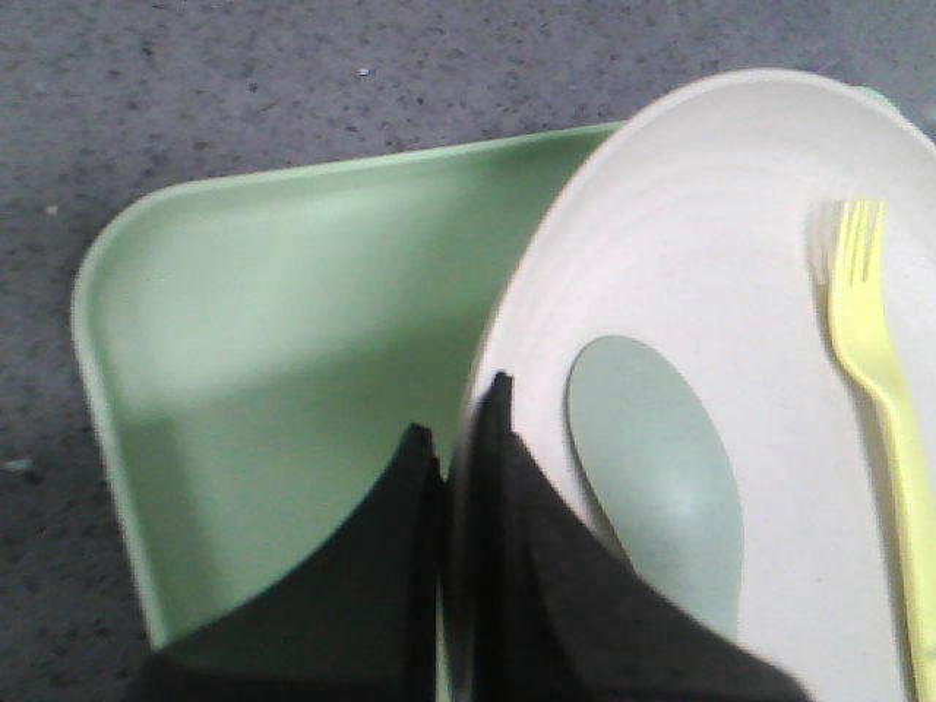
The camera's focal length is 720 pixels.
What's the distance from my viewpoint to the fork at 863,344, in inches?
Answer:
8.9 inches
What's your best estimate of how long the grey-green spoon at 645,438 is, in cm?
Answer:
8.8 centimeters
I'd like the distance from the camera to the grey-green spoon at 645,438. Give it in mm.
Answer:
184 millimeters
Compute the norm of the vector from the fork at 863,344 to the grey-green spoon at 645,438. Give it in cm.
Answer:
9.2 centimeters
